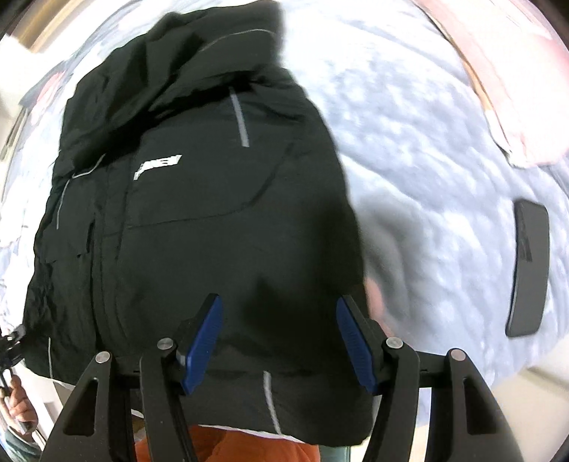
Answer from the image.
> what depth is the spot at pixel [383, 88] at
approx. 21.9 centimetres
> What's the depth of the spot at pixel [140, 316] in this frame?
approx. 16.9 centimetres
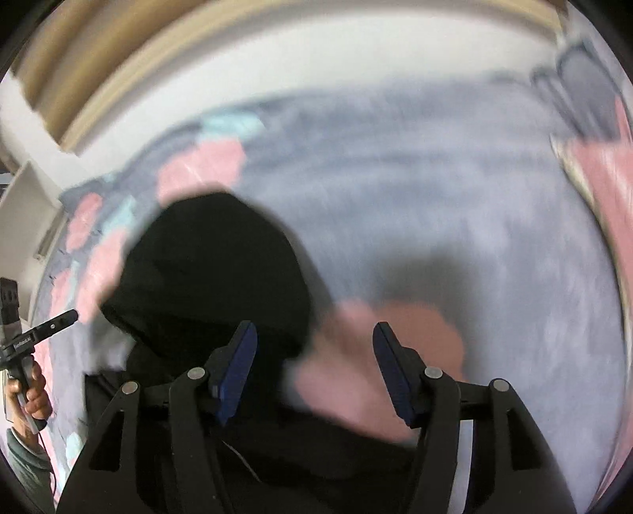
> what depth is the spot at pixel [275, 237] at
approx. 25.0 centimetres
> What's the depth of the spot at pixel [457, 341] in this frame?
approx. 18.2 centimetres
